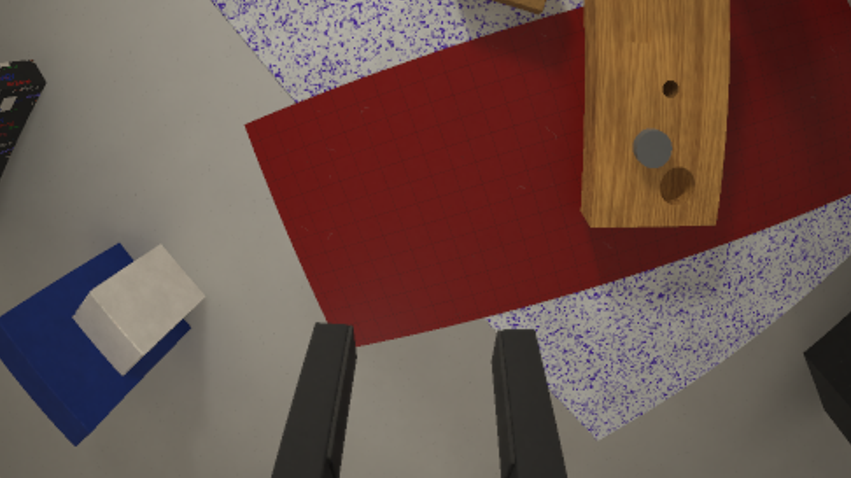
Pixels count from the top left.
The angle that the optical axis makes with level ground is 68 degrees.
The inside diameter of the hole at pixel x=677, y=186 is 3.2 cm.
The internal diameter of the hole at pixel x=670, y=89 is 1.4 cm.
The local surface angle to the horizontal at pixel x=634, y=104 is 0 degrees.
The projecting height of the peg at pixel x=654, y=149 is 1.0 cm.
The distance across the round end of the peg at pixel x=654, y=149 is 3.0 cm.
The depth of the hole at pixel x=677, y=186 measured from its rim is 1.5 cm.
